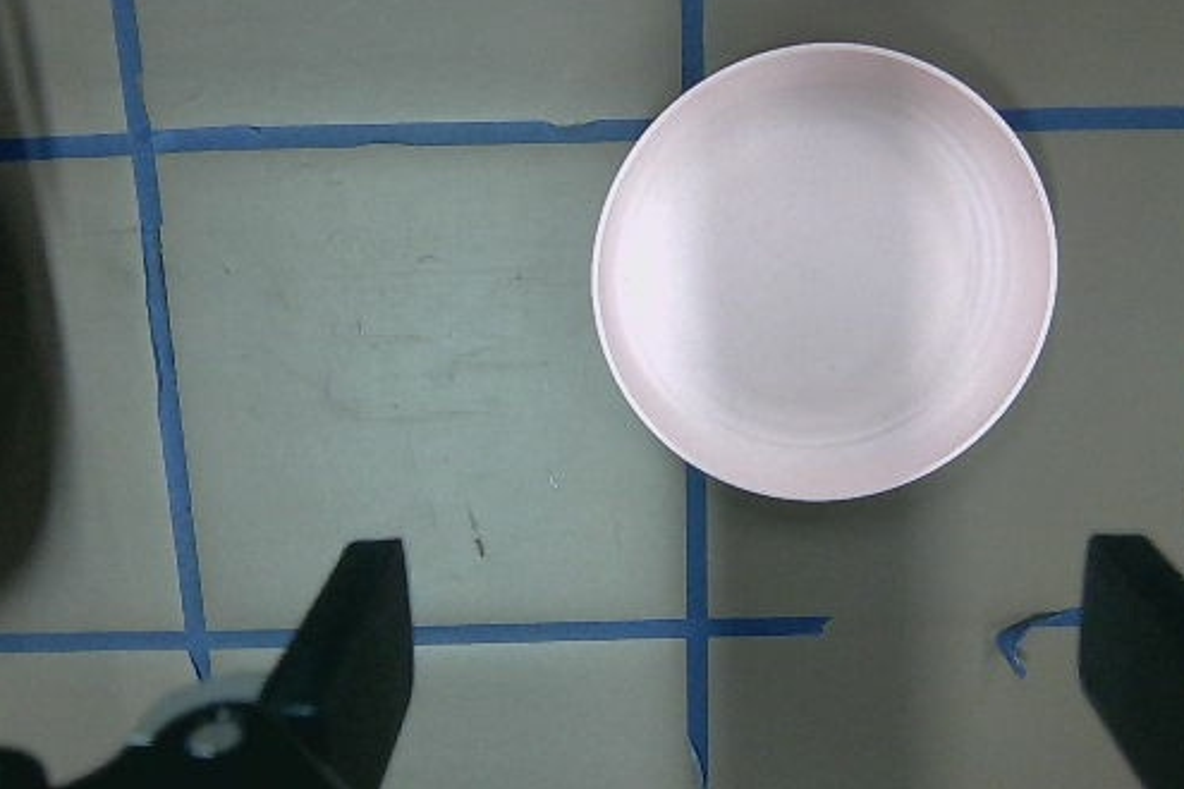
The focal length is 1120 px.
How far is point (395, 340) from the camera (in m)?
0.498
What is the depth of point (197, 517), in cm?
51.5
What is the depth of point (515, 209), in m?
0.487
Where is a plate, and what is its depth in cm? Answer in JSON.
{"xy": [826, 259], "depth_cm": 49.0}
